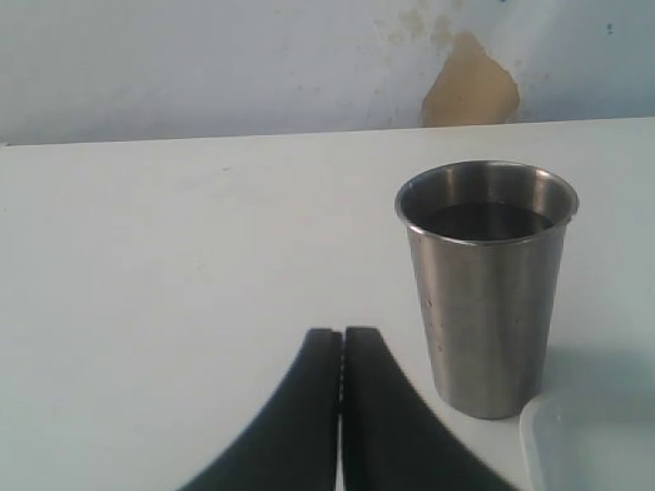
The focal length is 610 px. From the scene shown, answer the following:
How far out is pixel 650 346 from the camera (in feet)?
1.267

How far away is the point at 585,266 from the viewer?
46.3cm

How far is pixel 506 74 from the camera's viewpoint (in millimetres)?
718

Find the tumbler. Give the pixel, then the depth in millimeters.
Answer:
[486, 288], 295 millimeters

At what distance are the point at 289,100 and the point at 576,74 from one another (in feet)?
1.134

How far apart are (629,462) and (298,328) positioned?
0.215m

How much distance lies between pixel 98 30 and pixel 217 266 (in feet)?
1.380

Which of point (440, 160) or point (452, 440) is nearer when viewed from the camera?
point (452, 440)

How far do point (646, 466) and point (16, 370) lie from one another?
0.390 m

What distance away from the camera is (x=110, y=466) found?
0.357 metres

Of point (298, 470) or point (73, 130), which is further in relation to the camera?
point (73, 130)

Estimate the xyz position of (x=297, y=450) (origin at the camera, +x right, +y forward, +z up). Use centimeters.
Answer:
(-0.4, 7.7, -2.4)

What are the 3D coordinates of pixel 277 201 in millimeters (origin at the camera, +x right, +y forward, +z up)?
(-50, 612, 44)

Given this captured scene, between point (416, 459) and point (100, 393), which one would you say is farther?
point (100, 393)

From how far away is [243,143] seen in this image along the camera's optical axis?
2.492 ft

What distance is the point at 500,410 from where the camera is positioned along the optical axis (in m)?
0.351

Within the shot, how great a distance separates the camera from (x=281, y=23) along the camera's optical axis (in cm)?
72.5

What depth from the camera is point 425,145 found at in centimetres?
69.0
